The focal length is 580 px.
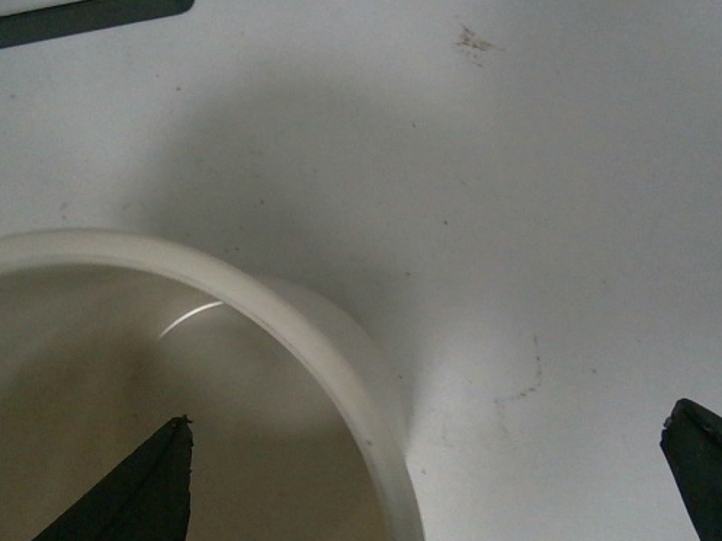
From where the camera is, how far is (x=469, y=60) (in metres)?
0.164

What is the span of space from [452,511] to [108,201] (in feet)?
0.437

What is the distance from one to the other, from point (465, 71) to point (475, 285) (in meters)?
0.060

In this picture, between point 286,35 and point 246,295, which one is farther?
point 286,35

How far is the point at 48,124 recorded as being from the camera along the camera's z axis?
0.172m

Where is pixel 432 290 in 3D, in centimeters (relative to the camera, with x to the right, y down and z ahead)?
(2.0, 0.6, 16.2)

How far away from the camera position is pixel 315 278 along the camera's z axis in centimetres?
16.4

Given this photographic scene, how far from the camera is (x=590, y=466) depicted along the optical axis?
0.513 ft

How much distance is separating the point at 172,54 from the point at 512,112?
9.9cm

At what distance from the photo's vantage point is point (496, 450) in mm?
159

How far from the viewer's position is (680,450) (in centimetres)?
9.5

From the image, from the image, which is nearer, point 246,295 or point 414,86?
point 246,295

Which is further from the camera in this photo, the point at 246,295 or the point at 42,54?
the point at 42,54

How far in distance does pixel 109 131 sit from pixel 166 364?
7.0 cm

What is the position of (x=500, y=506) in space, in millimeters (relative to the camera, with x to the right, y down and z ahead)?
(39, 65, 158)

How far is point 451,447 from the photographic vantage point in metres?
0.160

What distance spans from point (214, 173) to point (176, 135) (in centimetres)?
1.6

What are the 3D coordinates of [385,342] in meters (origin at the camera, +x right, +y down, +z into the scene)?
(0.007, 0.020, 0.162)

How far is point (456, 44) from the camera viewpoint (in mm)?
164

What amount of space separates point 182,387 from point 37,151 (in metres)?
0.083

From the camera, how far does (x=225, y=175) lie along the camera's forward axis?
0.550 ft
